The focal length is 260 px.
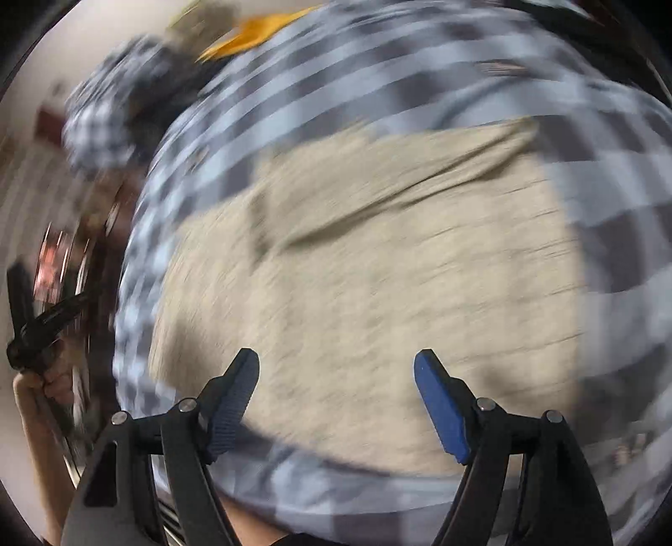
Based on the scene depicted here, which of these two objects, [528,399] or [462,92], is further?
[462,92]

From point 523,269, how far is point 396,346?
12.9 centimetres

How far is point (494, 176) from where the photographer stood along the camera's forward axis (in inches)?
7.58

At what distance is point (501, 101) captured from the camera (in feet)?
0.64

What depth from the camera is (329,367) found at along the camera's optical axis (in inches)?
9.71

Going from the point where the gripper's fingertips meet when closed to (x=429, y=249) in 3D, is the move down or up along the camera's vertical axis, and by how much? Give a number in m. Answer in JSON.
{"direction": "up", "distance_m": 0.070}

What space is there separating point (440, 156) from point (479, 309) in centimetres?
15.6

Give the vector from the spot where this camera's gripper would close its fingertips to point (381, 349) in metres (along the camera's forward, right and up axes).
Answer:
(0.095, 0.040, -0.020)

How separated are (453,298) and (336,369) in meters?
0.13

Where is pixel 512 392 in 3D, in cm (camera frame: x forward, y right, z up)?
(16.1, 14.3, -8.5)

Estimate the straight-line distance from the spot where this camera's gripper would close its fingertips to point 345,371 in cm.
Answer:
11.8

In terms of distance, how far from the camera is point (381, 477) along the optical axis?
0.20 meters

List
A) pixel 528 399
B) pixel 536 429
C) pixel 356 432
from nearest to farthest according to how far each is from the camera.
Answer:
pixel 536 429, pixel 528 399, pixel 356 432

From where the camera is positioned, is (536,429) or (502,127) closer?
(536,429)

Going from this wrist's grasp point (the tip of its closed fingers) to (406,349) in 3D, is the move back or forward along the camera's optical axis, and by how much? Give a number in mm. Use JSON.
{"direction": "forward", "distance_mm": 84}

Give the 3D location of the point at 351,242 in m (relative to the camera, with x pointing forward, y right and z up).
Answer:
(0.257, 0.016, 0.044)

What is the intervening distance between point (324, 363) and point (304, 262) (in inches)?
4.34

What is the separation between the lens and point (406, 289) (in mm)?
223

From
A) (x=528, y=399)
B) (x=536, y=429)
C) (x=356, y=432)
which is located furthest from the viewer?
(x=356, y=432)

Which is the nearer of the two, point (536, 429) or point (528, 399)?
point (536, 429)

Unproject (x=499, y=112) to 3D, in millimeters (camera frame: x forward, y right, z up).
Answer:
(192, 179, 192)

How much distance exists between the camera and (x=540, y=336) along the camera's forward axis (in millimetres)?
160

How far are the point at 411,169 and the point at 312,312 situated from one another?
180 millimetres

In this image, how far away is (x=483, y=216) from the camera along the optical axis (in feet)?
0.63

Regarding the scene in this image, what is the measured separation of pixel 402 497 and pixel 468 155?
33.8 centimetres

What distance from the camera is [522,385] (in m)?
0.16

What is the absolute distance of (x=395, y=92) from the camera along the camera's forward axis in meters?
0.27
